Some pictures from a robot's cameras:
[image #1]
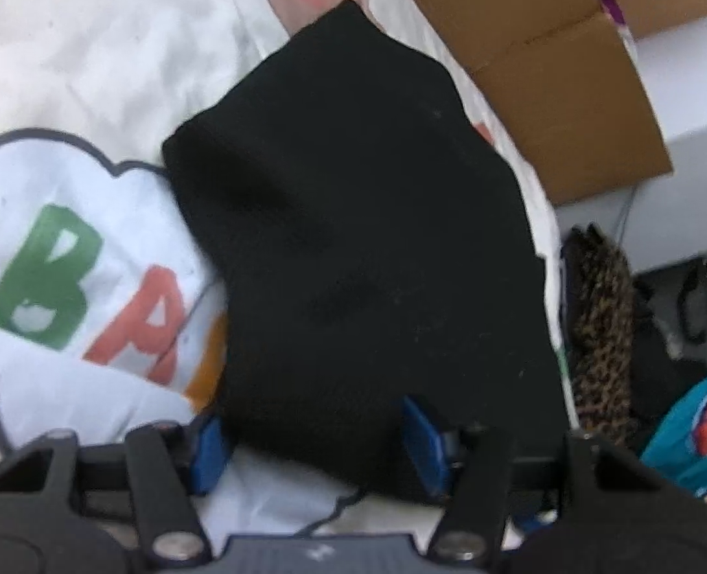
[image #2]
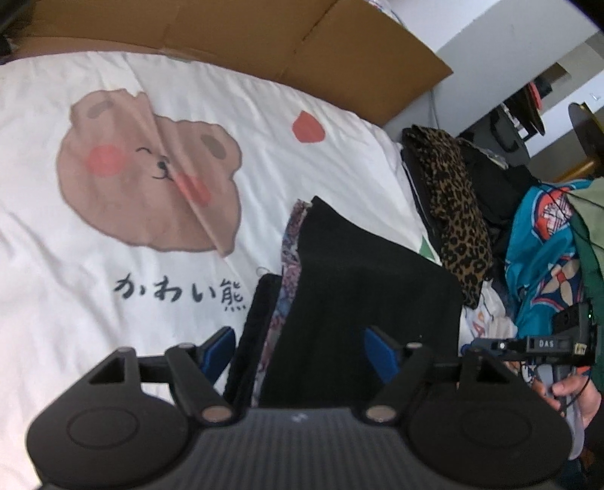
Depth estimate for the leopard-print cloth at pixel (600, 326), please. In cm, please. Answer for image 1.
About 47.8 cm.

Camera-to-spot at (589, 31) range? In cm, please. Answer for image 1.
About 42.1 cm.

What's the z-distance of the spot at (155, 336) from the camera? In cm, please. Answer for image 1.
About 12.8 cm.

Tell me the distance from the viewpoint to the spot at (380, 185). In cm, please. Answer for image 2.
About 39.0 cm.

